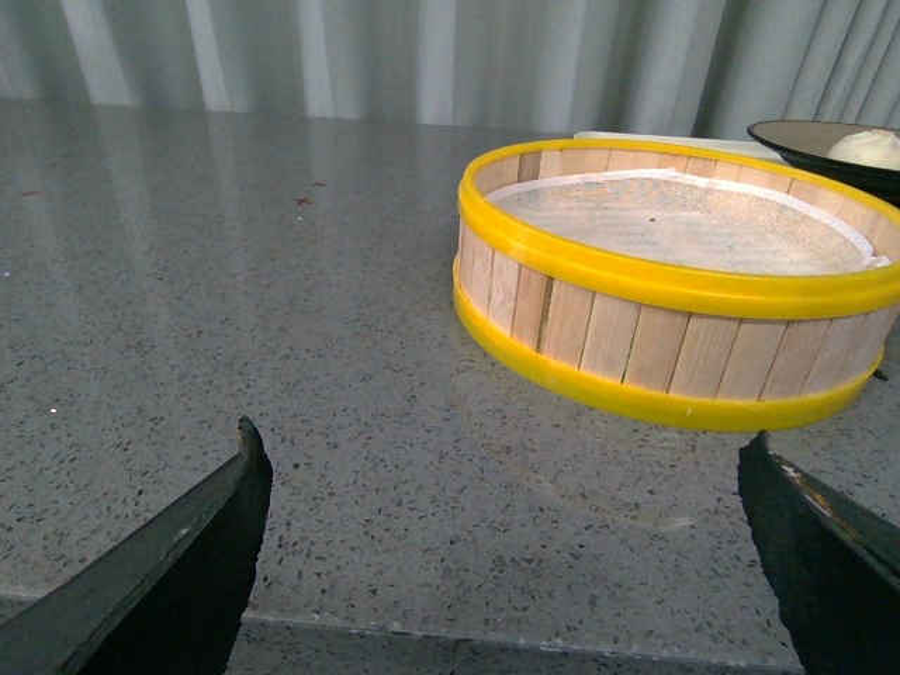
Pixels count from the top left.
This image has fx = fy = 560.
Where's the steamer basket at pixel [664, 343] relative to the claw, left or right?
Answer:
right
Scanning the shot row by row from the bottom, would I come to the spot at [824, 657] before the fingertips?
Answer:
yes
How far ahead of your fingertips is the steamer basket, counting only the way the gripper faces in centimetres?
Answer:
10.7 cm
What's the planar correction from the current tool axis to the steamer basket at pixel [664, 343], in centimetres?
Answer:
7.3 cm to the right, then 3.6 cm down
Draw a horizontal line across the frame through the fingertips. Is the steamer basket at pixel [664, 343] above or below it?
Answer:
above
